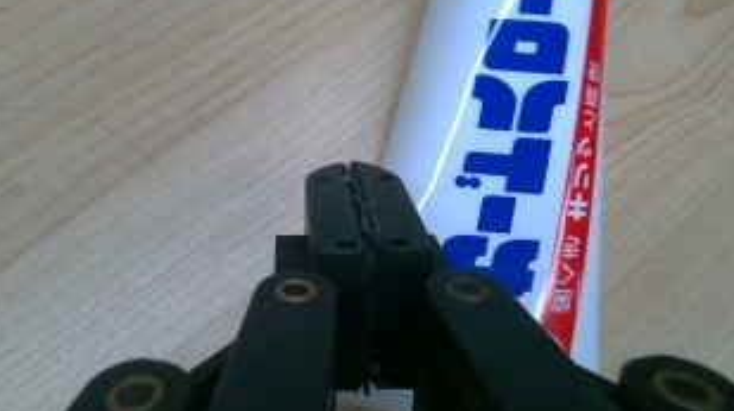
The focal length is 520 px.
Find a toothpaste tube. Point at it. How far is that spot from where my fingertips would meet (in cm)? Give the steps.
Where the fingertips would meet: at (338, 212), depth ≈ 11.4 cm
Toothpaste tube: at (495, 141), depth ≈ 11.7 cm
Ahead = object depth - fingertip depth = 11.7 - 11.4 = 0.3 cm
Right of the fingertips ≈ 3.6 cm
Down from the fingertips ≈ -1.6 cm
Straight-line distance = √(ahead² + right² + down²) = √(0.3² + 3.6² + (-1.6)²) = 4.0 cm
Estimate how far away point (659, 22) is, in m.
0.15
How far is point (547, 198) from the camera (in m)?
0.11
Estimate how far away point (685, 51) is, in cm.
15.1
